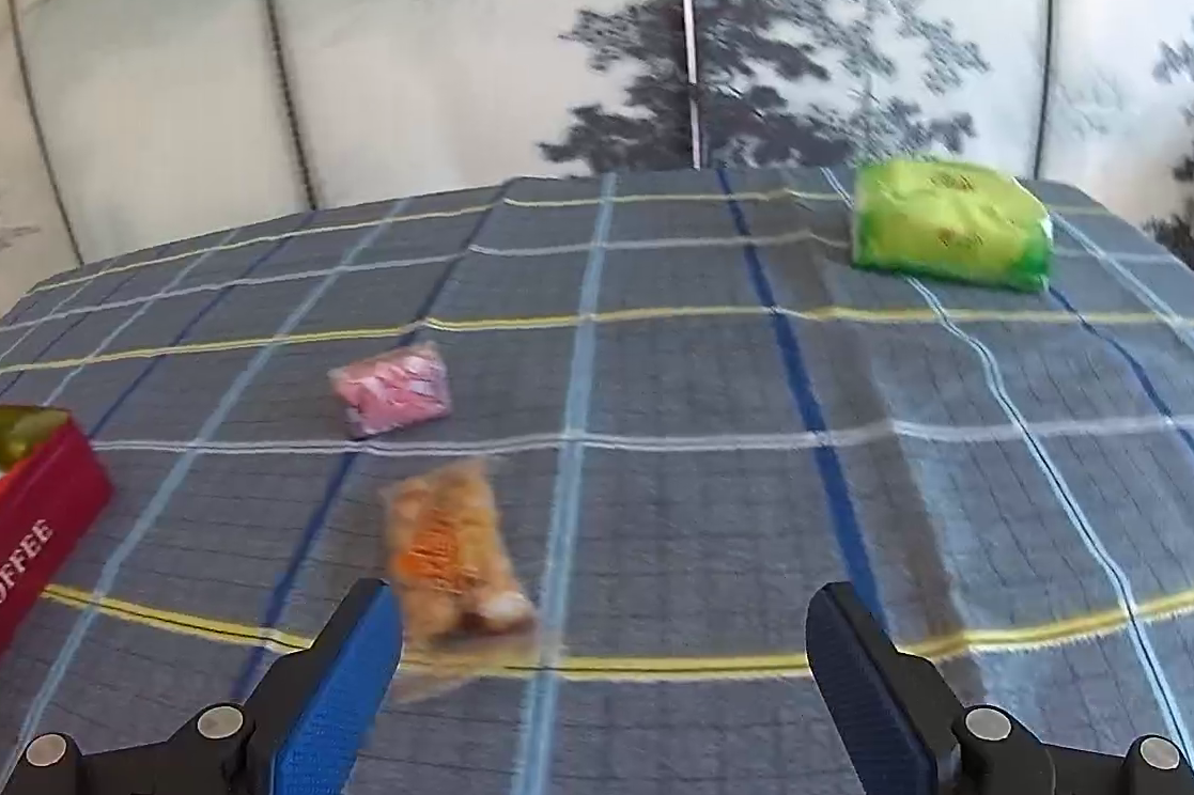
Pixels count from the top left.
Question: How wide must the gripper open to fit around the pink snack near [390, 390]? A rough figure will do.
Answer: Roughly 50 mm

Question: Which is closer to the camera if you compare the pink snack near [390, 390] and the green pack near [951, 224]?
Answer: The pink snack

Question: What is the distance between the camera and the checked cloth near [706, 758]? A rough figure will do.
Answer: Roughly 164 mm

